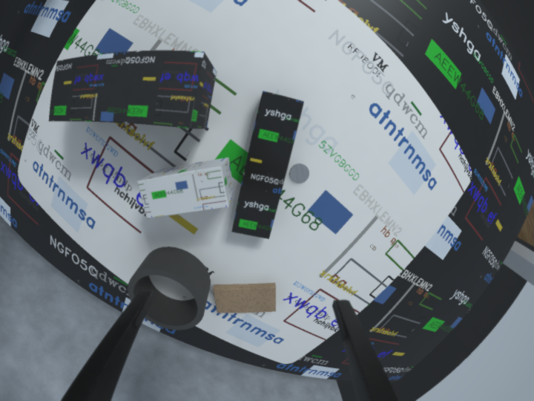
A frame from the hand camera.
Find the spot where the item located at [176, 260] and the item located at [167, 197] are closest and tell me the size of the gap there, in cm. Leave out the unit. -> 5.8
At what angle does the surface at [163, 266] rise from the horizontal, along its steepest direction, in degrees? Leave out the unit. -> 89
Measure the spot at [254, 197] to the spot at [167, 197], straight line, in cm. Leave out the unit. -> 8.1
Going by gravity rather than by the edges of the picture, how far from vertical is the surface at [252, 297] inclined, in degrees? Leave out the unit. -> 90
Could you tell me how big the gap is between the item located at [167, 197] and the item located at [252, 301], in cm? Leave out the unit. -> 11.5
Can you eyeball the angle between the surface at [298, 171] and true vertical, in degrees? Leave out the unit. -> 90
